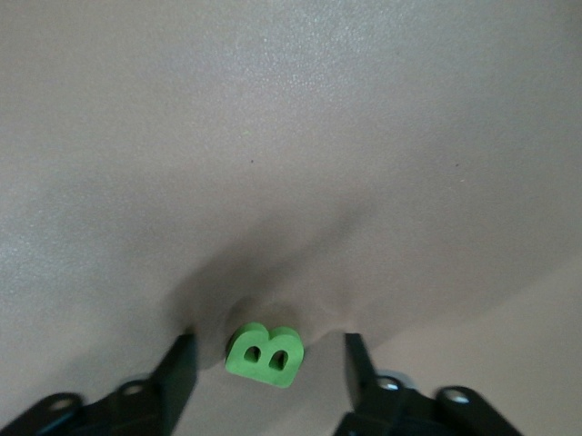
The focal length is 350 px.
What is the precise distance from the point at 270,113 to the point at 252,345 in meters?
0.10

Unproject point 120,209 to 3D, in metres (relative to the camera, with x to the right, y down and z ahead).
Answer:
(-0.067, -0.004, 0.137)

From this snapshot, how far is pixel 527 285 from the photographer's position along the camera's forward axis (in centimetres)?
16.8

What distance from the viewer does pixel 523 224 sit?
16.1cm

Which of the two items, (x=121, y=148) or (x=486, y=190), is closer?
(x=121, y=148)

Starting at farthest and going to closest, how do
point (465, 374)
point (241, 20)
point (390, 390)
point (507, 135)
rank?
point (465, 374) > point (507, 135) > point (241, 20) > point (390, 390)

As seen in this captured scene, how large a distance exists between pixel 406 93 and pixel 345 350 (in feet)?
0.36

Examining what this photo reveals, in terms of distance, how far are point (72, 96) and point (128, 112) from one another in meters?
0.02

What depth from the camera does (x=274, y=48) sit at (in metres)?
0.13

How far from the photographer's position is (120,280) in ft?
0.47

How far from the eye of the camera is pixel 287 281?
0.498ft

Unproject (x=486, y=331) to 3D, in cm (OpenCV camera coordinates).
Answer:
(9.4, 5.5, 17.0)

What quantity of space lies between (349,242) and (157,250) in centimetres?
8.0

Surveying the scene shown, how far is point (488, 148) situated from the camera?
0.496 feet

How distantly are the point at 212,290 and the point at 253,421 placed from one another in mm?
69

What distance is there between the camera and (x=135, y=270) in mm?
142

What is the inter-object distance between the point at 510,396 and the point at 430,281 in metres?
0.08

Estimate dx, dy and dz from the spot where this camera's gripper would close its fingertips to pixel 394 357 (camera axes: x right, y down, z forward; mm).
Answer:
(59, 6, 3)

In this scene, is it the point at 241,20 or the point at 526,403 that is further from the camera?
the point at 526,403

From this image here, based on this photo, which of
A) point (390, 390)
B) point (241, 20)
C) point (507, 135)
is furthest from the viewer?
point (507, 135)

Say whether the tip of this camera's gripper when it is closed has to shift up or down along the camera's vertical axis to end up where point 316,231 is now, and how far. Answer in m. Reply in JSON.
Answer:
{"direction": "up", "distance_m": 0.055}

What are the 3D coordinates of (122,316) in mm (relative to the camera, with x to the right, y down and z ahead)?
(-71, 41, 146)

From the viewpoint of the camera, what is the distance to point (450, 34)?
13.9 cm

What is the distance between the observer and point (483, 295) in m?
0.17

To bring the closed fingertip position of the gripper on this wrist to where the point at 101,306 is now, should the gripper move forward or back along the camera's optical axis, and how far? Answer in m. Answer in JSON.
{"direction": "back", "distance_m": 0.020}

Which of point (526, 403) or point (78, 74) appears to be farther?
point (526, 403)

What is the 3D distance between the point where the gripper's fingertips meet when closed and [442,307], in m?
0.08
